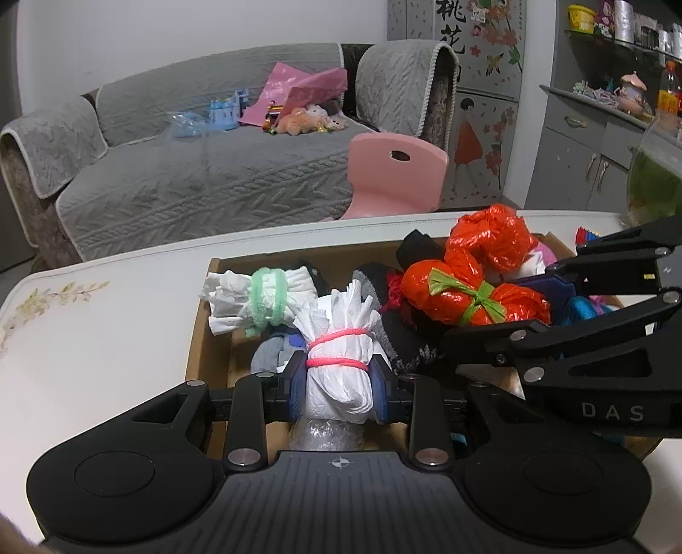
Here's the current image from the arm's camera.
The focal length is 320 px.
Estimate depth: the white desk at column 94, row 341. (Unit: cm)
Roughly 22 cm from the viewpoint.
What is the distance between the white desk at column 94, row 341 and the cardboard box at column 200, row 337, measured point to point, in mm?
155 mm or so.
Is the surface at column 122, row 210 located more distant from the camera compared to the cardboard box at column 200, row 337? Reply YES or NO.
YES
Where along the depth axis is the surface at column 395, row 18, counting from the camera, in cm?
Somewhere near 107 cm.
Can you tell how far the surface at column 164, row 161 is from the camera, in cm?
86 cm from the camera.
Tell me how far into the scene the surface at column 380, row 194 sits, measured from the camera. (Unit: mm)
Maybe 814 mm.
